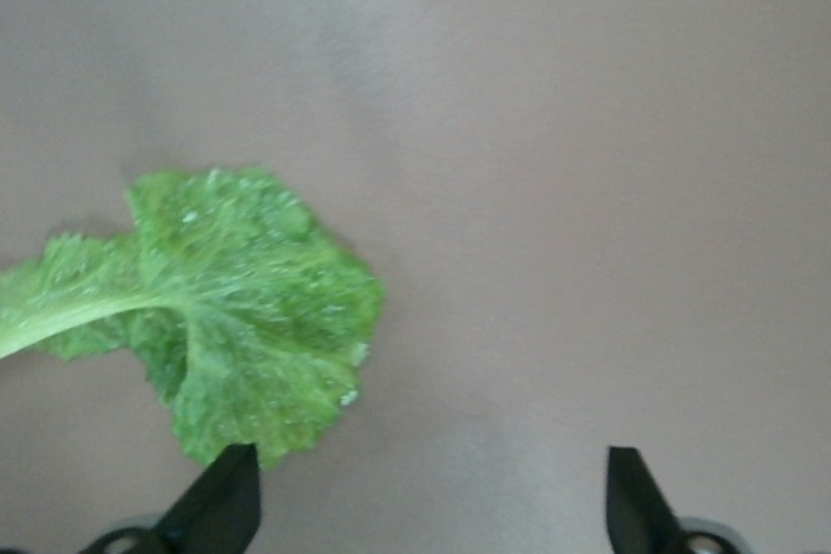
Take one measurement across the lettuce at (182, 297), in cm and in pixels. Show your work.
Actual size: about 14.0 cm
Edges: (46, 245), (358, 364)
Size in pixels = sqrt((358 - 46)^2 + (364 - 245)^2) = 334 px
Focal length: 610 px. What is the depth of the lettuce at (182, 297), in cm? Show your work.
Depth = focal length * actual size / size in pixels = 610 * 14.0 / 334 = 25.6 cm
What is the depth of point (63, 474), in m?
0.27
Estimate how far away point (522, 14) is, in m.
0.28
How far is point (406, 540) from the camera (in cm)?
30.3
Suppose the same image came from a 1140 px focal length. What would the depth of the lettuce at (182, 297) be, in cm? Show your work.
Depth = focal length * actual size / size in pixels = 1140 * 14.0 / 334 = 47.8 cm
